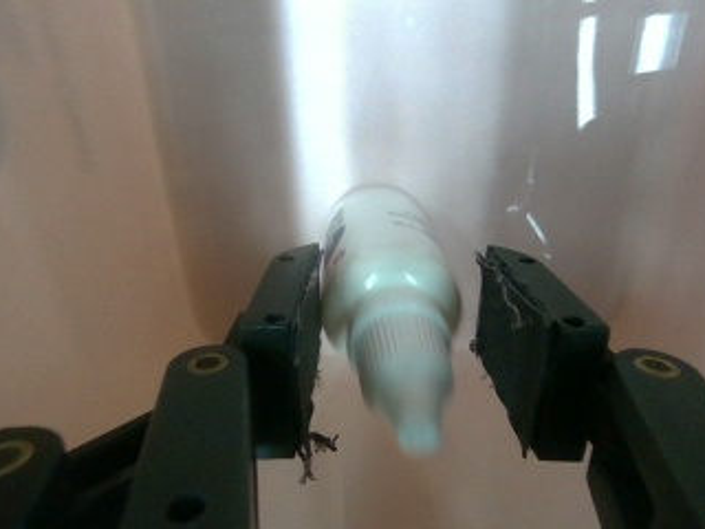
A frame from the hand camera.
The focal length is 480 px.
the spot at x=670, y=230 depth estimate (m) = 0.146
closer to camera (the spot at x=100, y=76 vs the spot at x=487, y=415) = spot at x=100, y=76
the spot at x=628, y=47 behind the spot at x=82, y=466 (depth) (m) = 0.061
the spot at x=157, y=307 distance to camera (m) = 0.158
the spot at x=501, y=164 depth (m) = 0.137
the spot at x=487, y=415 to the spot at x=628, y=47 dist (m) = 0.129
